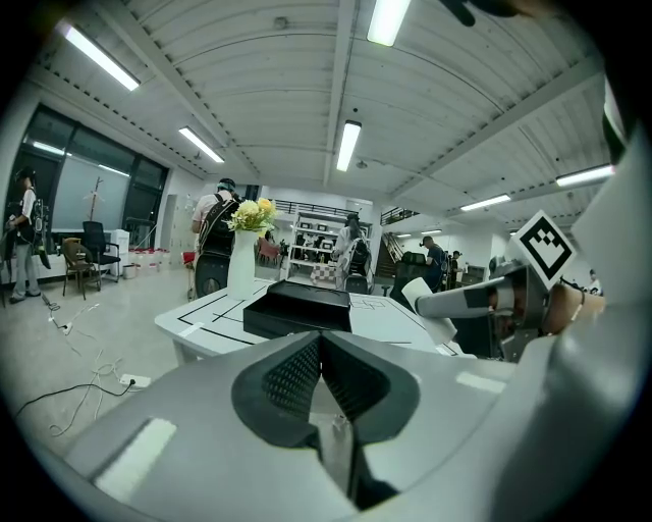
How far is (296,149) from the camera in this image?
2.537m

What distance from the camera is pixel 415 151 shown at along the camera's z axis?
208.4 cm

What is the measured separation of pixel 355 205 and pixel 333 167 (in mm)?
1338

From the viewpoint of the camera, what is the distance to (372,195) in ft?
12.928

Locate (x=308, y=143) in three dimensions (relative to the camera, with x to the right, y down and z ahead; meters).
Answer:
(-0.274, -2.133, 2.426)

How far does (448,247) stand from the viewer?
168.99 inches

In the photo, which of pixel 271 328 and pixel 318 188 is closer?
pixel 271 328

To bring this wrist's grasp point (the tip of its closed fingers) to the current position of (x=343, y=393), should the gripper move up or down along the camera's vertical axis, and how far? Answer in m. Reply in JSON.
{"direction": "down", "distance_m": 0.025}

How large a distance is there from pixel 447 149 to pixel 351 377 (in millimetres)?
3184

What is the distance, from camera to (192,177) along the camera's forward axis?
10.551 feet

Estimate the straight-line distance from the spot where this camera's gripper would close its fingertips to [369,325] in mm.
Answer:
404

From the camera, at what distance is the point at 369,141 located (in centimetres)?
213.7

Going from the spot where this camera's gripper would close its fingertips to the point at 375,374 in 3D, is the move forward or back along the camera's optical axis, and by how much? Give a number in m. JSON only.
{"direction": "back", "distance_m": 0.053}

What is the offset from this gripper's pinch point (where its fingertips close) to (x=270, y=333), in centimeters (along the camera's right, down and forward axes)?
(-12.1, 10.8, 19.1)

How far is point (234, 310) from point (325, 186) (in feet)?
13.588

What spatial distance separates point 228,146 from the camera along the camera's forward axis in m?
2.354

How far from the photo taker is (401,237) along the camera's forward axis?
4.729m

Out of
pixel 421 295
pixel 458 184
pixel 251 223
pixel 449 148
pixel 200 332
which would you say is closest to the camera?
pixel 421 295

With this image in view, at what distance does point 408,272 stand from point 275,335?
2221 millimetres

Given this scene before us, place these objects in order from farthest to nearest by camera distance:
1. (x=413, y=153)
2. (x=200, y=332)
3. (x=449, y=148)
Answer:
(x=413, y=153)
(x=449, y=148)
(x=200, y=332)

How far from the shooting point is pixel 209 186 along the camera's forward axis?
3868 millimetres

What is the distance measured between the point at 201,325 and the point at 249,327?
11.8 centimetres

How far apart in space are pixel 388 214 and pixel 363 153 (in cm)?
251.5

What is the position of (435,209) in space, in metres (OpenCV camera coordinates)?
(3.412, -1.507, 3.937)

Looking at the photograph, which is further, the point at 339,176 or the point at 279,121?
the point at 339,176

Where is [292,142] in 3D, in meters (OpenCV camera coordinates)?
(-0.563, -2.183, 2.434)
